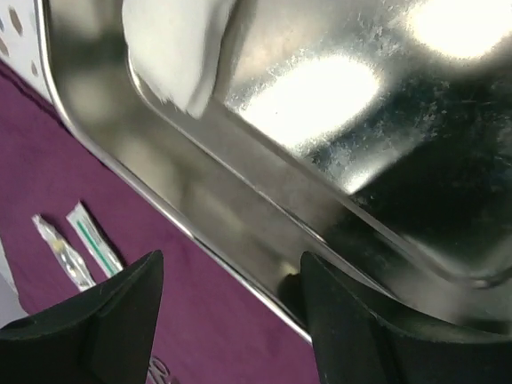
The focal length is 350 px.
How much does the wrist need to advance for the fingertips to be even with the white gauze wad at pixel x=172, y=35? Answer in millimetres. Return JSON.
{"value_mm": 75}
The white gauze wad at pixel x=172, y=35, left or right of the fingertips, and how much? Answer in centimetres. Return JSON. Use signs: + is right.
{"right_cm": -2.5}
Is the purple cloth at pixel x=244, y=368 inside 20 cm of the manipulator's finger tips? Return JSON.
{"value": true}
